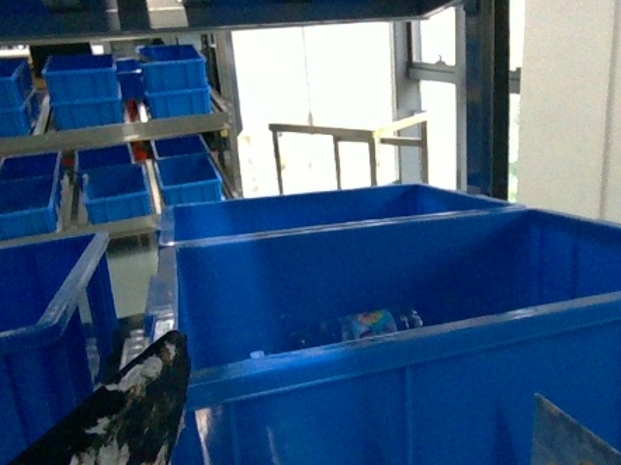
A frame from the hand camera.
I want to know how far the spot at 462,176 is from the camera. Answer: It's 1.022 m away.
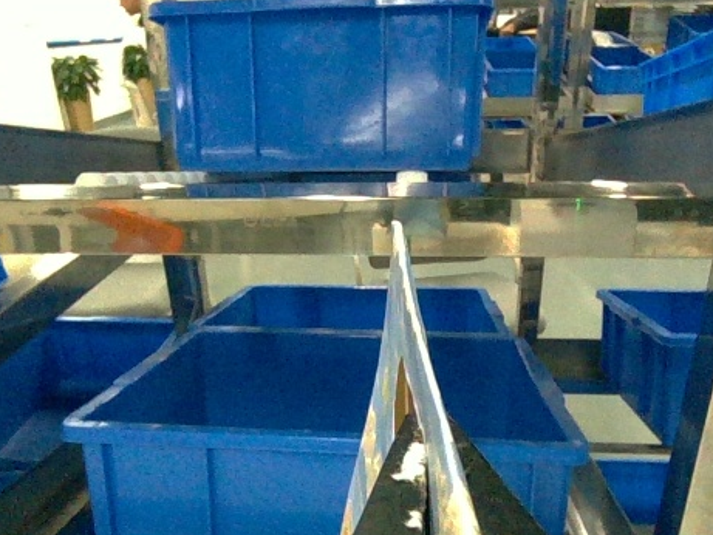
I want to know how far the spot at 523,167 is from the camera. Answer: It's 1.035 m away.
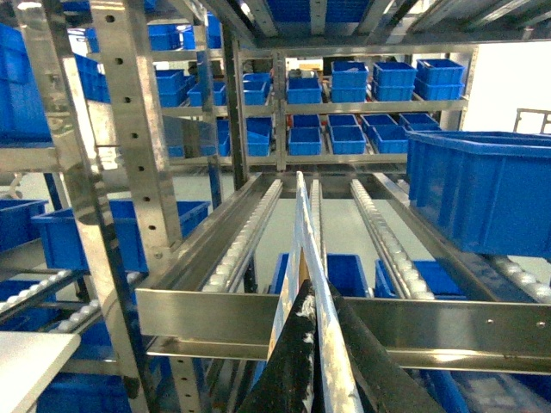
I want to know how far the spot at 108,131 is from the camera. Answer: It's 0.516 m away.
